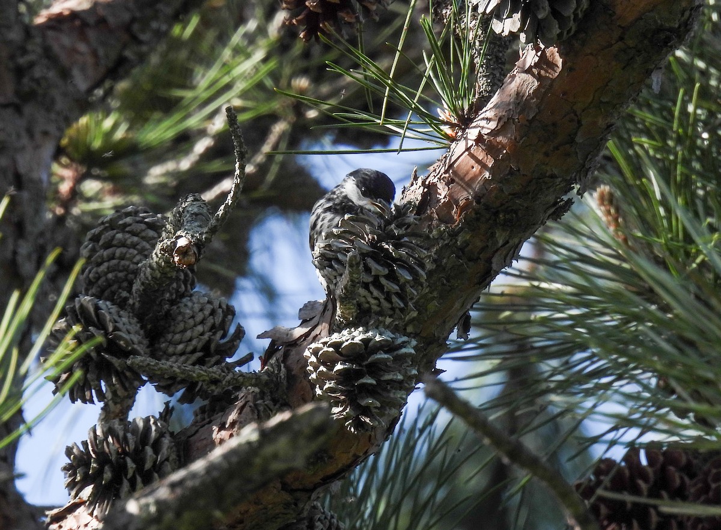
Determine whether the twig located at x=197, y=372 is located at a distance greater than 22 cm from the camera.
Yes.
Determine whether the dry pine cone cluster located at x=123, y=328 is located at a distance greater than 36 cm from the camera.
Yes.
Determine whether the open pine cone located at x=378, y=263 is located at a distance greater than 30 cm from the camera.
Yes.
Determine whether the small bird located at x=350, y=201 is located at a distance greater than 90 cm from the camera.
No.
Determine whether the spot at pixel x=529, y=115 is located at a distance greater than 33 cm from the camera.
Yes.
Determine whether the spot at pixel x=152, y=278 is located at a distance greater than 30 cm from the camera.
Yes.
